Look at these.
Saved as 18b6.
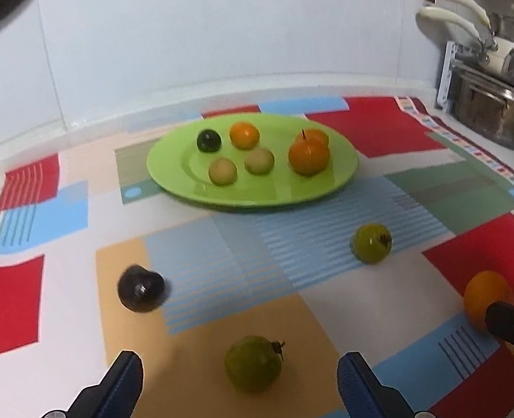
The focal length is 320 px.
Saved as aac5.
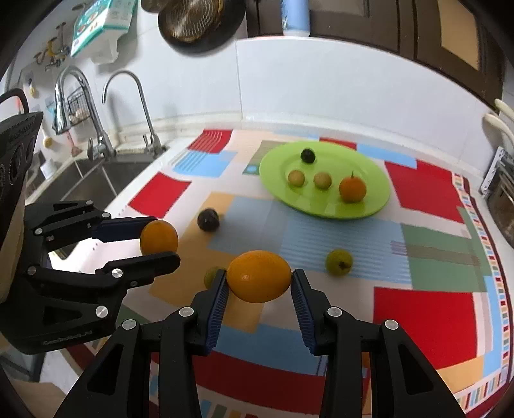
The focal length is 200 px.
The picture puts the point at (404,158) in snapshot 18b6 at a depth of 36.9 centimeters.
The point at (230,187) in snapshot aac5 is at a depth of 30.9 centimeters.
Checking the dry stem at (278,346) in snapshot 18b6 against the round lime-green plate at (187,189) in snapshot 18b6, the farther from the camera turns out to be the round lime-green plate.
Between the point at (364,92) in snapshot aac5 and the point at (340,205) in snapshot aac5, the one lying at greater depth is the point at (364,92) in snapshot aac5.
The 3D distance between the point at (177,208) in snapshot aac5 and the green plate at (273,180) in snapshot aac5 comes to 15.3 centimeters.
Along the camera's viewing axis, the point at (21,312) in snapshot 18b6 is 17.6 centimeters out.
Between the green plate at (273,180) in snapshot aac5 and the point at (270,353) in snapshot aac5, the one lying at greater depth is the green plate at (273,180) in snapshot aac5.
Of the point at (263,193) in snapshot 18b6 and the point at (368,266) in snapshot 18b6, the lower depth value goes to the point at (368,266) in snapshot 18b6.
